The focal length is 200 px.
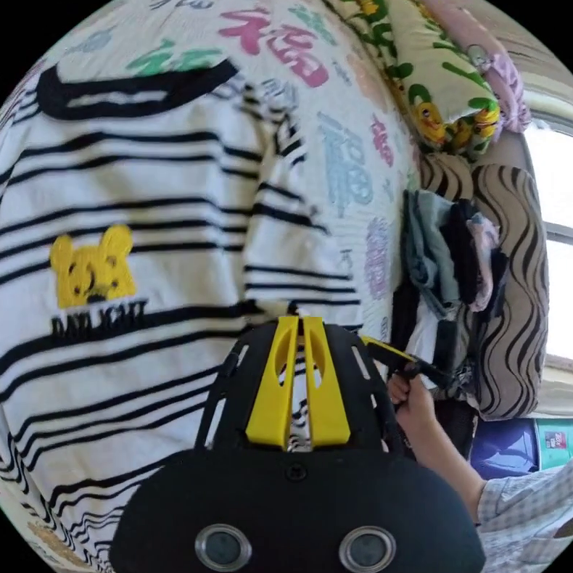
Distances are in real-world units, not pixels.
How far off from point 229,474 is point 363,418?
0.049m

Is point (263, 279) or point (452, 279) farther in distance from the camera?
point (452, 279)

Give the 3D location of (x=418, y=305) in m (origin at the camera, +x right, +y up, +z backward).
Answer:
(0.381, -0.047, -0.512)

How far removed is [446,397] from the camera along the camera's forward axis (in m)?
0.694

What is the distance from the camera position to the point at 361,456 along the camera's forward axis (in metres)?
0.042

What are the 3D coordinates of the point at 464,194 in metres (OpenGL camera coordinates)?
(0.668, 0.381, -0.553)

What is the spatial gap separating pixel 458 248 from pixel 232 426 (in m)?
0.649

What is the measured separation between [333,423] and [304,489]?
2.7cm

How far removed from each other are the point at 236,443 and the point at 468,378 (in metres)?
1.097

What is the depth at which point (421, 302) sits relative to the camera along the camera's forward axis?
20.04 inches

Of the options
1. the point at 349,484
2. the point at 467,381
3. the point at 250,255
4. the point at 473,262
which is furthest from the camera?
the point at 467,381

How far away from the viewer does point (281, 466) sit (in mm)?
42

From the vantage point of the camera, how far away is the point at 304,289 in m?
0.235

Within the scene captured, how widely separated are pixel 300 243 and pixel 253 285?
75 mm

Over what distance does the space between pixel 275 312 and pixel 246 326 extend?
3.2 centimetres

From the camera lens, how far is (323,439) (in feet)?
0.178

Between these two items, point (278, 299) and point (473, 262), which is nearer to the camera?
point (278, 299)

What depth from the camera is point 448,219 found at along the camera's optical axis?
469mm

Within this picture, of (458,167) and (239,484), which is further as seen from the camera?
(458,167)

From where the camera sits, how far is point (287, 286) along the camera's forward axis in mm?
222

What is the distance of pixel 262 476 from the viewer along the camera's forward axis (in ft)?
0.128

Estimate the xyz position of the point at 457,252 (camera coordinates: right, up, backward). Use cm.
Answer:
(47.3, 11.0, -44.3)

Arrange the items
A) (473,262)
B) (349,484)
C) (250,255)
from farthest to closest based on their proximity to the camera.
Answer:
(473,262) > (250,255) > (349,484)
